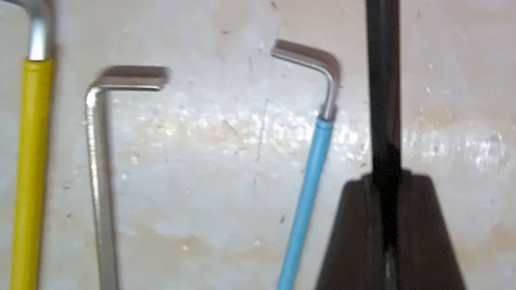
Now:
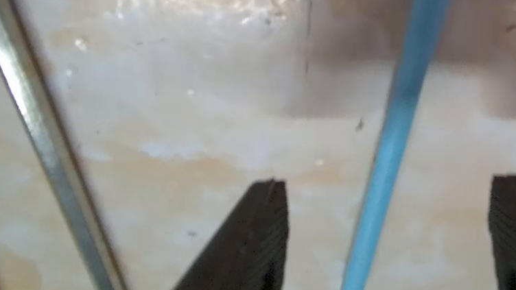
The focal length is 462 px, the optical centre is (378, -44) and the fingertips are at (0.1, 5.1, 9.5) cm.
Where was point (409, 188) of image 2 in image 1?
[309, 265]
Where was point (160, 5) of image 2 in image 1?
[182, 139]
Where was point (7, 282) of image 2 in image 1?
out of view
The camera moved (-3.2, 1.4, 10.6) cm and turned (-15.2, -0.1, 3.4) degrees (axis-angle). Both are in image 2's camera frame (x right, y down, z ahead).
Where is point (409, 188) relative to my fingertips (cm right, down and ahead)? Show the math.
Same point in image 1: (309, 265)
Lens distortion: small
With the camera's turn undone = (309, 265) rotated by (15.2, 0.1, -3.4) degrees = (331, 114)
Parallax in x = 331 − 409 = -78 px
Pixels from centre = 331 − 378 = -47 px
Depth = (focal length × move right − pixels from centre × move ahead) / parallax = (462 × (-3.2) − (-47) × 10.6) / (-78) = (-1478.4 − (-498.2)) / (-78) = -980.2 / (-78) = 12.6 cm
Right of the camera ≈ 0.8 cm
Down from the camera ≈ 5.9 cm
From the fingertips = (right, down, depth) − fingertips = (0.8, 5.9, 12.6) − (0.1, 5.1, 9.5) = (0.7, 0.8, 3.1) cm
Between the fingers? no
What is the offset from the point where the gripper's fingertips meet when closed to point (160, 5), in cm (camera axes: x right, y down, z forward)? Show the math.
Same point in image 1: (182, 139)
Lens distortion: small, but non-square pixels can throw off triangulation
Estimated depth ≈ 10.1 cm
Right of the camera = (x − centre x) × depth / focal length = (160 − 378) × 10.1 / 462 = -4.8 cm
Down from the camera = (y − centre y) × depth / focal length = (5 − (-44)) × 10.1 / 462 = 1.1 cm
From the fingertips = (right, down, depth) − fingertips = (-4.8, 1.1, 10.1) − (0.1, 5.1, 9.5) = (-4.9, -4.0, 0.6) cm
Between the fingers? no
